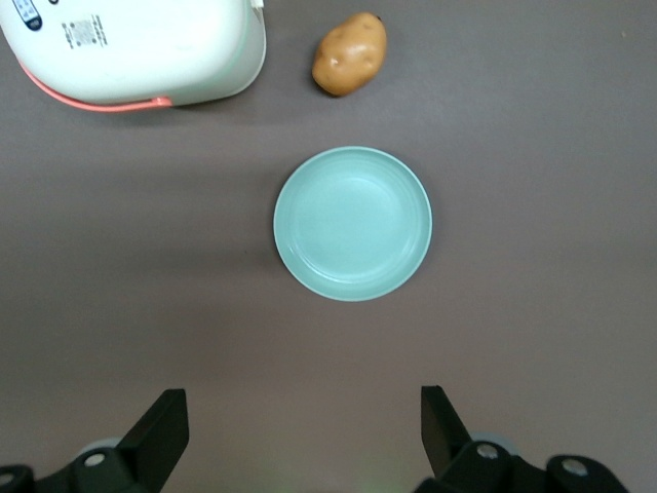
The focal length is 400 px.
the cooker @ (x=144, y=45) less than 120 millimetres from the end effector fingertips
Nope
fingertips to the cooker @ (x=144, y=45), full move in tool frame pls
135 millimetres left, 186 millimetres up and 167 millimetres forward
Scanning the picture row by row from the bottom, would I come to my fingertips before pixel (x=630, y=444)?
Nope
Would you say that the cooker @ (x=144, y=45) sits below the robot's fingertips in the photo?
Nope
